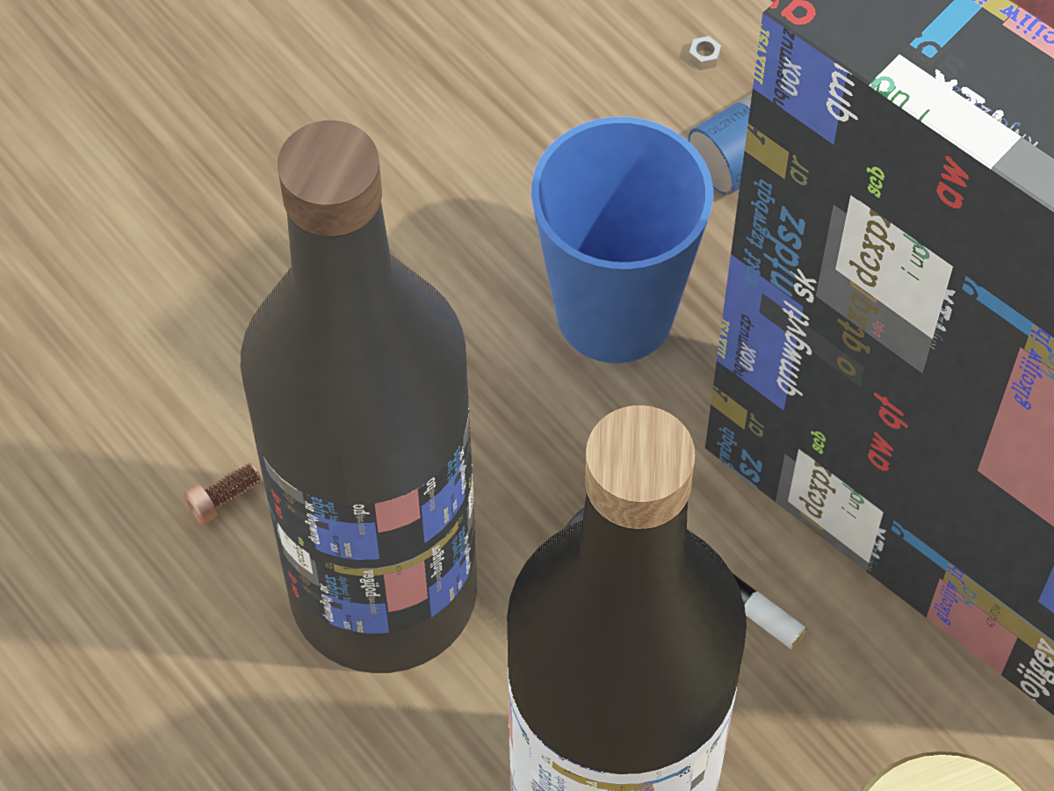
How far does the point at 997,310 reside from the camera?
2.567ft

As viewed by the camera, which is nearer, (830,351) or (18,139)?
(830,351)

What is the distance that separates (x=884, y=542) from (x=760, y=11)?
0.29 metres

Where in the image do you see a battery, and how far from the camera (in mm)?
[770,616], 967 mm

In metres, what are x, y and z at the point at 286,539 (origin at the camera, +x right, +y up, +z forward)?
(-0.088, -0.052, 0.891)

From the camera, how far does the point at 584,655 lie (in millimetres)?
741

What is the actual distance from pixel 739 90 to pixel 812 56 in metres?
0.35

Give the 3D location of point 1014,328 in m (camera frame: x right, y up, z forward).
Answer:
(0.156, 0.022, 0.783)

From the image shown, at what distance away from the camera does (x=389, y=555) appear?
0.87m

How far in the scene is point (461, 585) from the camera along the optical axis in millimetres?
939

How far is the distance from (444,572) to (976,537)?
197 mm

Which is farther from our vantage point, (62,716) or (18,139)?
(18,139)

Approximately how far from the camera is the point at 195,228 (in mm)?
1068

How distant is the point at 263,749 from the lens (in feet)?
3.12

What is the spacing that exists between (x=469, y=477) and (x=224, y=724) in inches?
6.13

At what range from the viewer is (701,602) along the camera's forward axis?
0.74 metres

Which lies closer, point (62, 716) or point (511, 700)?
point (511, 700)

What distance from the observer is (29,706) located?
0.96 metres
